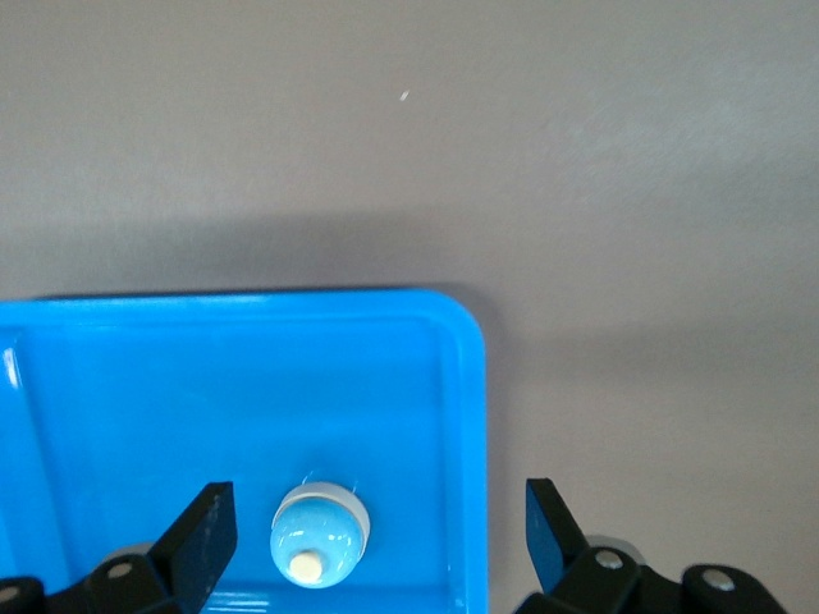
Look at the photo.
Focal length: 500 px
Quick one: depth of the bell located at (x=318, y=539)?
Roughly 29.7 cm.
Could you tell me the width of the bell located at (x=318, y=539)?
Around 6.1 cm, I'd say.
